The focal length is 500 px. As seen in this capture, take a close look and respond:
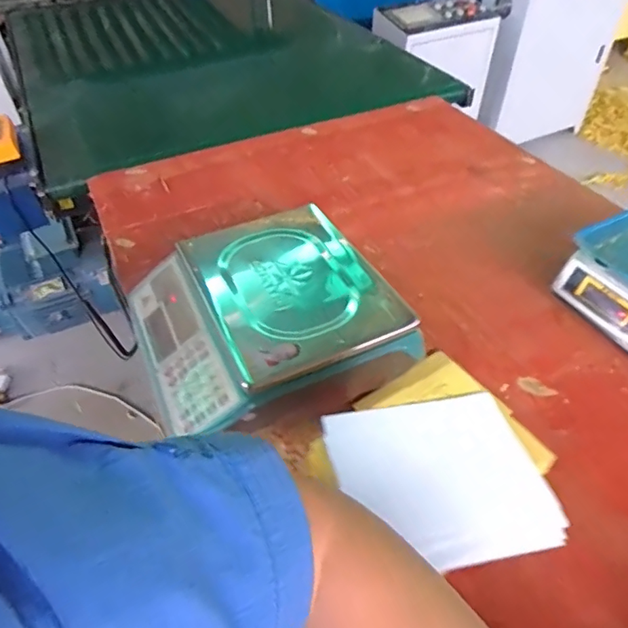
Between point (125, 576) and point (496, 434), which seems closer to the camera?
point (125, 576)

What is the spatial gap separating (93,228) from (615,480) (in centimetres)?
136.6

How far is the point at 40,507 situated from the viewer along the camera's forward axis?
0.579 ft

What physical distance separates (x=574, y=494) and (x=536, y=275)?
370 millimetres

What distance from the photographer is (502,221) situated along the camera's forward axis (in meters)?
0.909

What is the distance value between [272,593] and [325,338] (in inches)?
14.25

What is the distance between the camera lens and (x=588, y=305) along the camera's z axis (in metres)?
0.699

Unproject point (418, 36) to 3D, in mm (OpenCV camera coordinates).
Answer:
(419, -1117, 1995)

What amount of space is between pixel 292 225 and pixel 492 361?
0.339 meters

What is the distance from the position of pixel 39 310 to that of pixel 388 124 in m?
1.121

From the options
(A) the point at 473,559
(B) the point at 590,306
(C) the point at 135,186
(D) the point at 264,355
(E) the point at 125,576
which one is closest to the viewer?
(E) the point at 125,576

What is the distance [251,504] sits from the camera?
0.239m

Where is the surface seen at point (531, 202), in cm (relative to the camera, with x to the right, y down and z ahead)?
(41.5, -21.3, 94.7)

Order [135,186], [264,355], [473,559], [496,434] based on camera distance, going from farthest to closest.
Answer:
[135,186] > [264,355] > [496,434] > [473,559]

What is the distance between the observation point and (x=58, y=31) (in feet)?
5.792

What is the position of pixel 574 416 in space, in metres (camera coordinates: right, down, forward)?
(0.324, 0.128, 0.619)

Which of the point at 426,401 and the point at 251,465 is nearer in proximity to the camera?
the point at 251,465

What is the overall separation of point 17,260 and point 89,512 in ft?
4.761

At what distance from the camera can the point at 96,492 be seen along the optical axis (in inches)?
7.85

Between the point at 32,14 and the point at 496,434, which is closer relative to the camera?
the point at 496,434

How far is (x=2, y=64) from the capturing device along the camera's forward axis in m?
1.282

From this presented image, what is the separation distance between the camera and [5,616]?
0.150m

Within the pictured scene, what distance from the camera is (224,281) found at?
2.060ft
